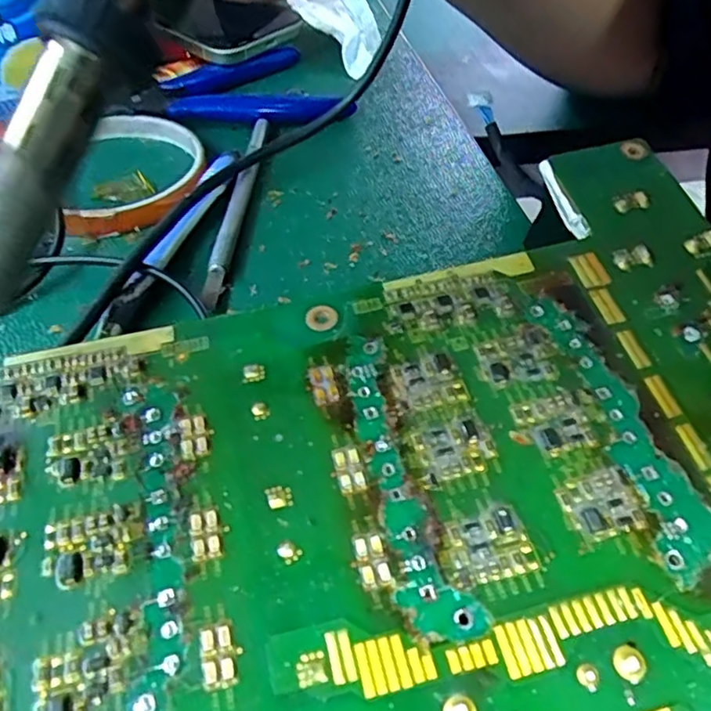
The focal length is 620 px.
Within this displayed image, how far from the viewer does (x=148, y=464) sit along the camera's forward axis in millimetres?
122

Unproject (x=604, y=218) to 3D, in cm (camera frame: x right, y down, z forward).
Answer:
(6.5, -3.6, 16.0)

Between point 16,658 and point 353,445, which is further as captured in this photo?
point 353,445

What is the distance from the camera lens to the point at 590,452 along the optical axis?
0.12m

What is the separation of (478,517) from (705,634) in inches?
1.61

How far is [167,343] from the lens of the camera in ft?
0.46

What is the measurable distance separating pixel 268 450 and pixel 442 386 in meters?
0.04

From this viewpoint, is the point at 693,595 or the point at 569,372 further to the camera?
the point at 569,372

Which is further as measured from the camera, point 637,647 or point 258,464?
point 258,464

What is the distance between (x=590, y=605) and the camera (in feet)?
0.35

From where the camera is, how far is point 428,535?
0.11 metres

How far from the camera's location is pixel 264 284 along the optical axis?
23.4 cm

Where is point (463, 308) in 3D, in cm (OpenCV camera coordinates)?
(2.5, -1.1, 14.3)

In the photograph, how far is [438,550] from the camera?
4.39 inches

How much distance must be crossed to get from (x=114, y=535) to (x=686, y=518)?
106mm

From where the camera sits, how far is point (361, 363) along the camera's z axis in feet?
0.45

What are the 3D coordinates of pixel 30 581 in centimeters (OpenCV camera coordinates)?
(-5.7, 4.0, 10.8)

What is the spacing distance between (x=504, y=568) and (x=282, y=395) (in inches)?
2.20

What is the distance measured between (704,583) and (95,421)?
120 millimetres

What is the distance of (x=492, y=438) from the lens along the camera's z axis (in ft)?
0.41

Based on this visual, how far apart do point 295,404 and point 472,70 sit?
1.155ft
